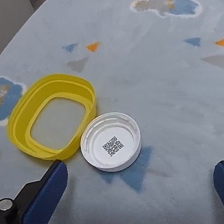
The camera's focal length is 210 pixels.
Measured across, the white round cap at (111, 142) comes to 41 millimetres.
Of the pair the yellow square lid at (52, 122) and the white round cap at (111, 142), the one farther out is the yellow square lid.
From the yellow square lid at (52, 122) to the white round cap at (111, 142) it is 59 millimetres.
